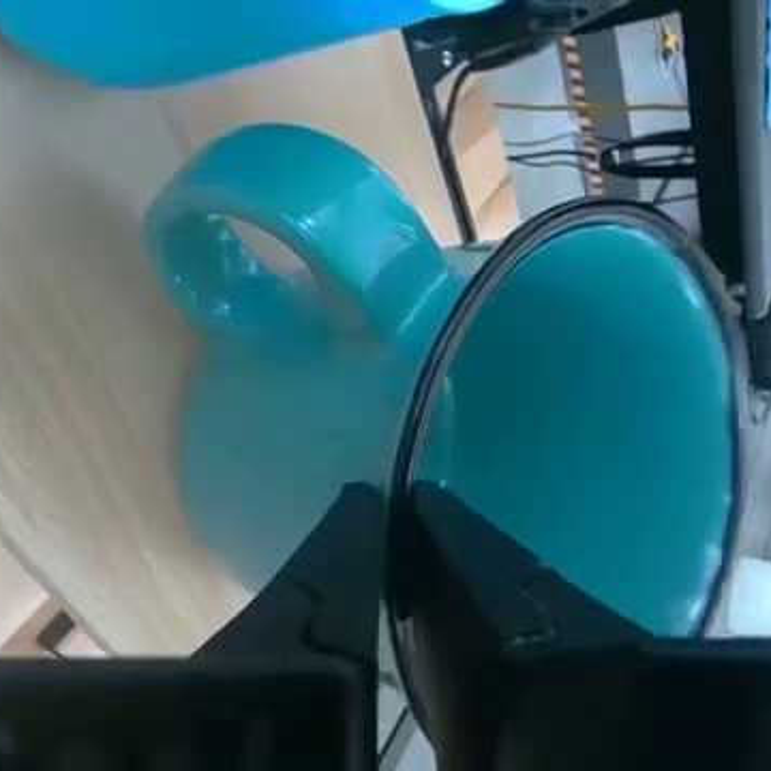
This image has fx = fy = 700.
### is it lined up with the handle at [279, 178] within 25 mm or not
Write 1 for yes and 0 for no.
0

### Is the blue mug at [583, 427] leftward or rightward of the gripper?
right

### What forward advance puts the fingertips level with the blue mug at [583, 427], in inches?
2.3 in

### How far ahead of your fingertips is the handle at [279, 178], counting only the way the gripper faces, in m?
0.028 m

